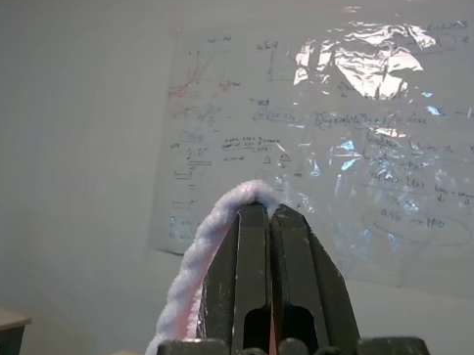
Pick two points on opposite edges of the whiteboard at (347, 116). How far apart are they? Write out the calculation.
Actual size ≈ 81.6 cm
Endpoints: (347, 8), (347, 276)
Apparent size = 276 - 8 = 268 px
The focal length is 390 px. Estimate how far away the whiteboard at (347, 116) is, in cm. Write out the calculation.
Depth = focal length * actual size / apparent size = 390 * 81.6 / 268 = 118.7 cm
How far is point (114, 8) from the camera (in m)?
1.614
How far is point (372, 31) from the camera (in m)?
1.155
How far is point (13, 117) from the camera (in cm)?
179.1
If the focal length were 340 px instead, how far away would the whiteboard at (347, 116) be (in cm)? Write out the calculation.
Depth = focal length * actual size / apparent size = 340 * 81.6 / 268 = 103.5 cm
